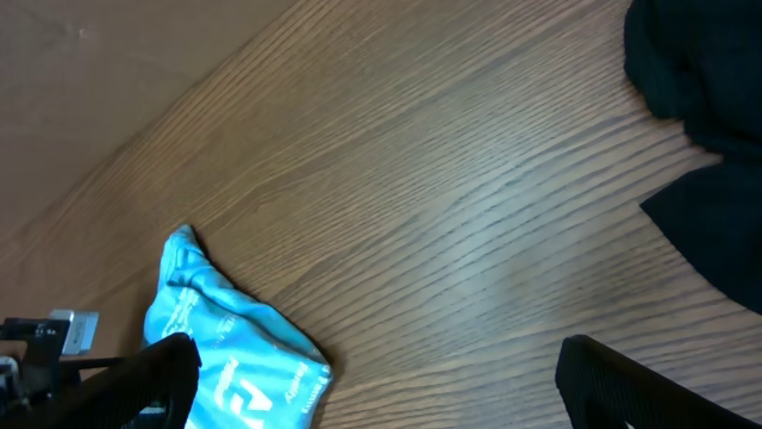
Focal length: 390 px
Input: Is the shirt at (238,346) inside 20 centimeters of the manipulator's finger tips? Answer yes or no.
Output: No.
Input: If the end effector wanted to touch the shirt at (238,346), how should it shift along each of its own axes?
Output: Left 13.7 centimeters, down 20.3 centimeters, forward 21.5 centimeters.
